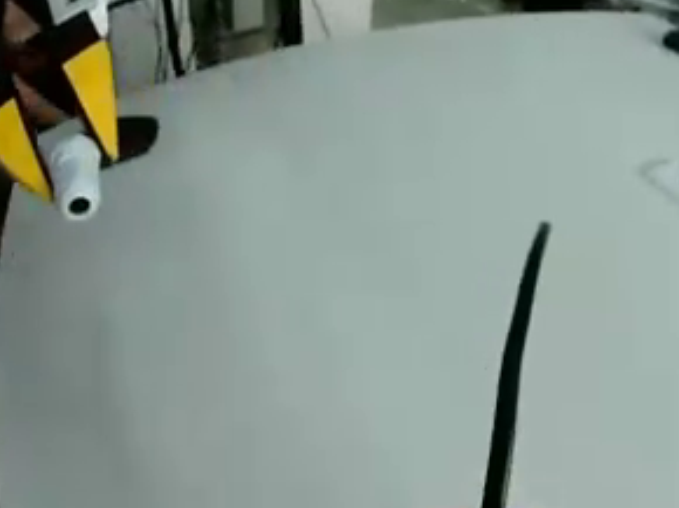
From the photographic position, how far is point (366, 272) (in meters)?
0.331

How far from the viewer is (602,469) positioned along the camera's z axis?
212 mm

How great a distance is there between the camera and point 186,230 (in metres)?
0.380

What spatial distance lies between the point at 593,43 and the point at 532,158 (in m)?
0.413

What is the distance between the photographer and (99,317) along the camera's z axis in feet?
1.057

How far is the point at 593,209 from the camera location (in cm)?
36.2

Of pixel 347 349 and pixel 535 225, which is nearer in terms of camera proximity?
pixel 347 349

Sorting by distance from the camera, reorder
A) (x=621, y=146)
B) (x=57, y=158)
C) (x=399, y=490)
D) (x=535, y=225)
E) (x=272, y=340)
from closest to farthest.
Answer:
(x=57, y=158) < (x=399, y=490) < (x=272, y=340) < (x=535, y=225) < (x=621, y=146)

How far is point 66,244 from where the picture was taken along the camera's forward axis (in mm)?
384

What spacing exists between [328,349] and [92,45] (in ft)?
0.674

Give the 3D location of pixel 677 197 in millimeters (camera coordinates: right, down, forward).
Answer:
(300, -55, 370)

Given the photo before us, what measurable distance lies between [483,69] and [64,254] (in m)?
0.505

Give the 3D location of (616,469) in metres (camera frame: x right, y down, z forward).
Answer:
(0.138, 0.113, 0.211)

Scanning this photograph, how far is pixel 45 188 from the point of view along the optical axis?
16.9 centimetres

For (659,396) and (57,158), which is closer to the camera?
(57,158)

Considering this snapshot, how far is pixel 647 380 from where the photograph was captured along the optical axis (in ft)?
0.806

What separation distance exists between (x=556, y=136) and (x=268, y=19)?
1.907 meters

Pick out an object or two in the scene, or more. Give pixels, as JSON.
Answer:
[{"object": "cable", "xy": [509, 361]}]
